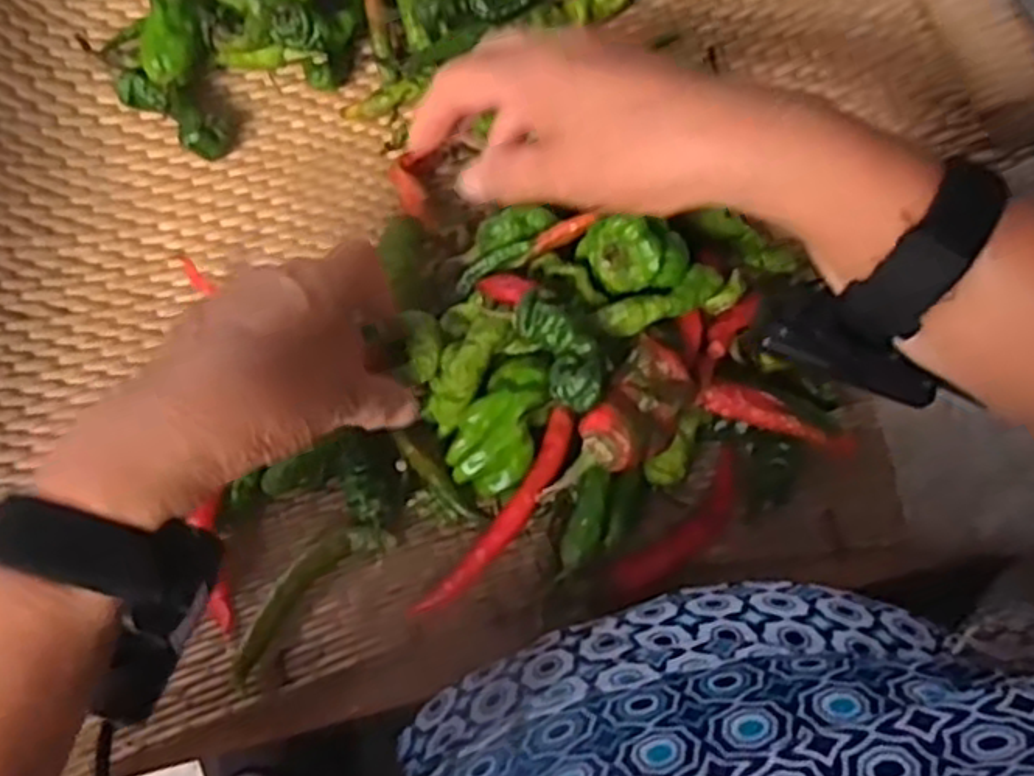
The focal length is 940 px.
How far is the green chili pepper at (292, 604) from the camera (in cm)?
38.9
